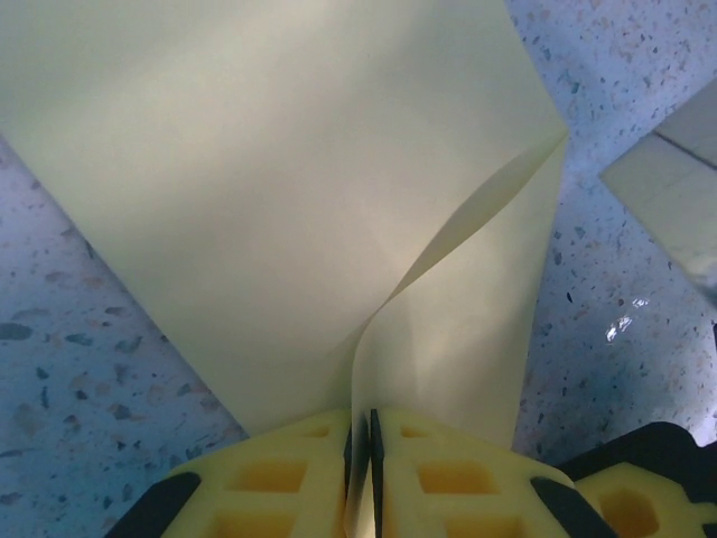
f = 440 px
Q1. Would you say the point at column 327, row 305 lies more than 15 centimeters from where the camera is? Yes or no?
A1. No

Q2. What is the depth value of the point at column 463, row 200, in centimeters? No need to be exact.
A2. 10 centimeters

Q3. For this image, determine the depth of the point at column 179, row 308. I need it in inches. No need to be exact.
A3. 3 inches

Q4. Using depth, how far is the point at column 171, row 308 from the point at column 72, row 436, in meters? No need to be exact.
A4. 0.03 meters

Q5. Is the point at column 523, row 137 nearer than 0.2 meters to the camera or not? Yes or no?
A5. Yes

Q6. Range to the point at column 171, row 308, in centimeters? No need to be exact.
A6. 8 centimeters

